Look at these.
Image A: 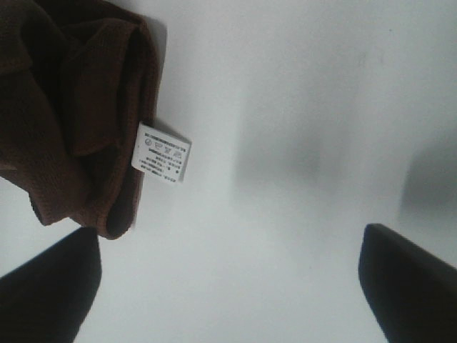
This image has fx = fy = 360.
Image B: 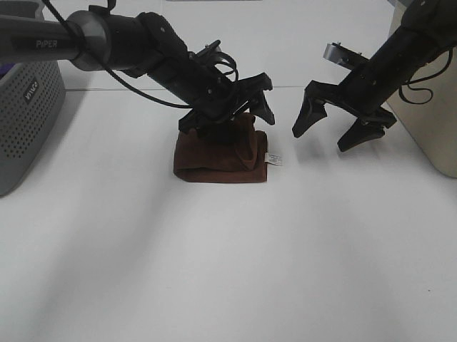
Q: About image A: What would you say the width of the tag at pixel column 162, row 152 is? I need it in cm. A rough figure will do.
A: From the image, the width of the tag at pixel column 162, row 152 is estimated at 3 cm.
